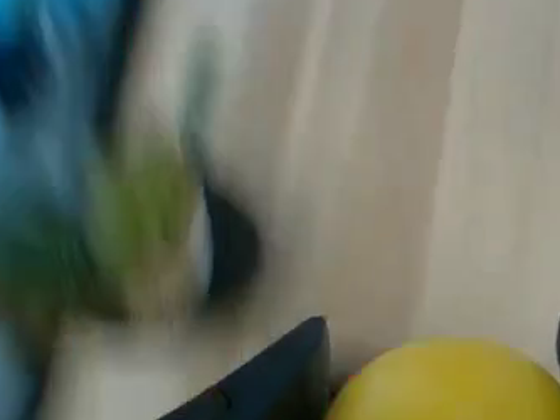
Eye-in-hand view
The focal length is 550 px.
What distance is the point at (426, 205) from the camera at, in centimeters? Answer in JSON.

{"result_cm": 25.9}

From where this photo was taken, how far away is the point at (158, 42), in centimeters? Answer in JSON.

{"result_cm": 42.6}

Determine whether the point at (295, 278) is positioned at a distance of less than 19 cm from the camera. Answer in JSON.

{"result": false}

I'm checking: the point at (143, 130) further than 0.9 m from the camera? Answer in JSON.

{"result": false}

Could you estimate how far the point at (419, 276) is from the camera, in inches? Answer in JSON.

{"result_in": 9.8}

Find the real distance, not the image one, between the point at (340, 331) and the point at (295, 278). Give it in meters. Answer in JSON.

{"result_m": 0.041}

